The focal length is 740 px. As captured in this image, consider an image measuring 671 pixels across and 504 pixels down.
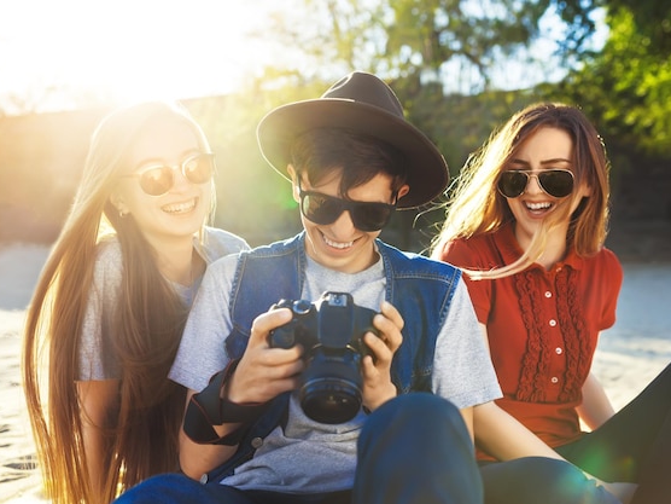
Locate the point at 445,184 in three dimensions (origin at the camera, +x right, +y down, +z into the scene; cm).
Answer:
(33, -20, 220)

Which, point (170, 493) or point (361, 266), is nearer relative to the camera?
point (170, 493)

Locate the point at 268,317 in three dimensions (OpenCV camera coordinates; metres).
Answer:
(-0.15, 0.14, 1.65)

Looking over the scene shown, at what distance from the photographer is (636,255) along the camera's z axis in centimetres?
1408

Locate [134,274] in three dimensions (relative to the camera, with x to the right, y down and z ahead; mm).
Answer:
(-666, 76, 2474)

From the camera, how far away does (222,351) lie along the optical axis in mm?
2030

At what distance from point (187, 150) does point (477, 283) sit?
1.11 m

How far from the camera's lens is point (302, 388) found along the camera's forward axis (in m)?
1.53

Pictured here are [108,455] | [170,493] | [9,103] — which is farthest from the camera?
[9,103]

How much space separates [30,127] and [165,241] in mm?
18145

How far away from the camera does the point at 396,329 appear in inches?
67.1

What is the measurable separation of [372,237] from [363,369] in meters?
0.46

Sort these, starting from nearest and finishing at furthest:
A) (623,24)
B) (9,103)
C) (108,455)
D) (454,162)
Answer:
(108,455) < (454,162) < (623,24) < (9,103)

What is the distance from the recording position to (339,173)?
6.48ft

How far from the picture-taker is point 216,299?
2.07m

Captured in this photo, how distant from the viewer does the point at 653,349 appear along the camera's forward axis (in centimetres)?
659

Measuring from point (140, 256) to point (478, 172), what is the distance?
1286 mm

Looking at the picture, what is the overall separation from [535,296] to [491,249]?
24 cm

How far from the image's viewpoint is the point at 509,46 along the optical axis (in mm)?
13569

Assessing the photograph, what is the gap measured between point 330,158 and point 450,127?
11746mm

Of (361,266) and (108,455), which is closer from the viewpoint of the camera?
(361,266)

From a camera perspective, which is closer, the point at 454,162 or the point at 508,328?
the point at 508,328

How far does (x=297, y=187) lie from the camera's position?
2.09 metres
